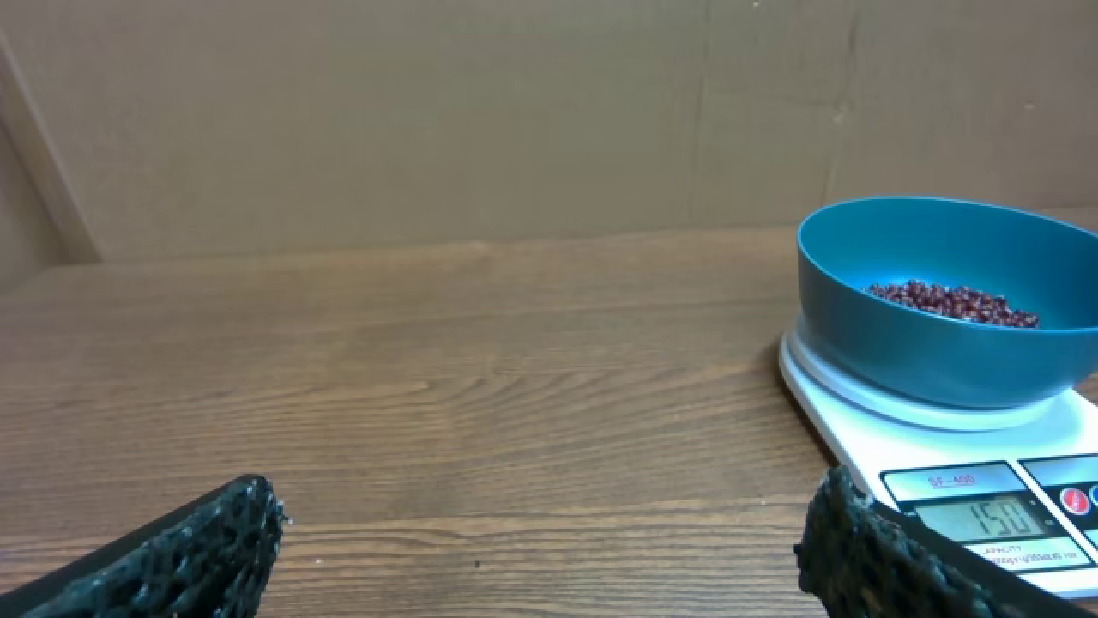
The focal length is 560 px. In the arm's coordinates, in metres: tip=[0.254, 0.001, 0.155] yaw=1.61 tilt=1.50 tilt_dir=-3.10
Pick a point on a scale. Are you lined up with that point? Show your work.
Scale: pixel (961, 490)
Spot straight below the gripper: below the picture
Gap right in the picture ≈ 0.199 m
Gap up in the picture ≈ 0.127 m
Picture right, in the arm's axes = (cos(yaw), sin(yaw)) = (cos(1.61), sin(1.61)) = (-0.039, 0.999)
Picture up, in the arm's axes = (-sin(yaw), cos(yaw)) = (-0.999, -0.039)
Move = gap right × picture right + gap up × picture up = 0.199 × (-0.039, 0.999) + 0.127 × (-0.999, -0.039) = (-0.135, 0.194) m
Target = tip + move = (0.254, 0.001) + (-0.135, 0.194) = (0.119, 0.195) m
Length of the move = √((-0.135)² + 0.194²) = 0.236 m
Lined up (within 0.02 m)? 0.236 ≥ 0.02, so no
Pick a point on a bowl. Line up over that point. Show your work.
Bowl: pixel (961, 301)
Spot straight below the gripper: below the picture
Gap right in the picture ≈ 0.260 m
Gap up in the picture ≈ 0.244 m
Picture right, in the arm's axes = (cos(yaw), sin(yaw)) = (cos(1.61), sin(1.61)) = (-0.039, 0.999)
Picture up, in the arm's axes = (-sin(yaw), cos(yaw)) = (-0.999, -0.039)
Move = gap right × picture right + gap up × picture up = 0.260 × (-0.039, 0.999) + 0.244 × (-0.999, -0.039) = (-0.254, 0.250) m
Target = tip + move = (0.254, 0.001) + (-0.254, 0.250) = (0.000, 0.251) m
Length of the move = √((-0.254)² + 0.250²) = 0.356 m
Lined up to begin with (within 0.02 m)? 0.356 ≥ 0.02, so no
